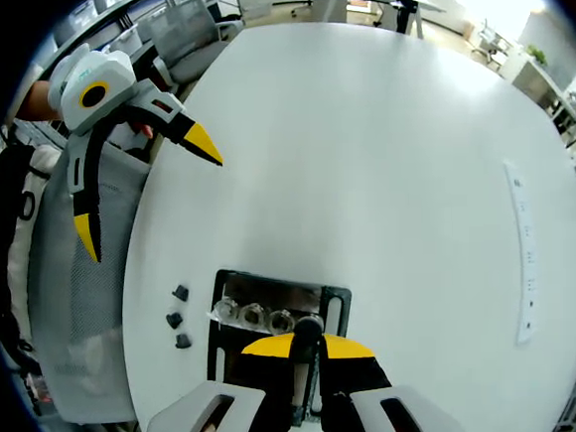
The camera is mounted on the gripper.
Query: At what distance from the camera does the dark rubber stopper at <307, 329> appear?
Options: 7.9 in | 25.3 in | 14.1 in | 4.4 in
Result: 4.4 in
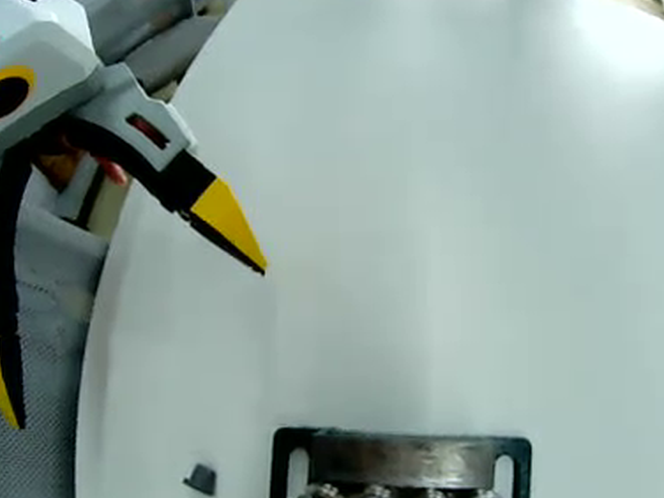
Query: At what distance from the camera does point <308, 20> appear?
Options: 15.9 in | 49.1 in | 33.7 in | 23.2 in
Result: 15.9 in
